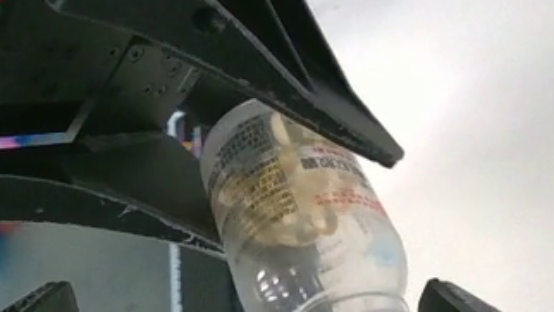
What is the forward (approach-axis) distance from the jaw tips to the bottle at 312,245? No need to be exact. 1 inch
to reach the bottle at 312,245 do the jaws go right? yes
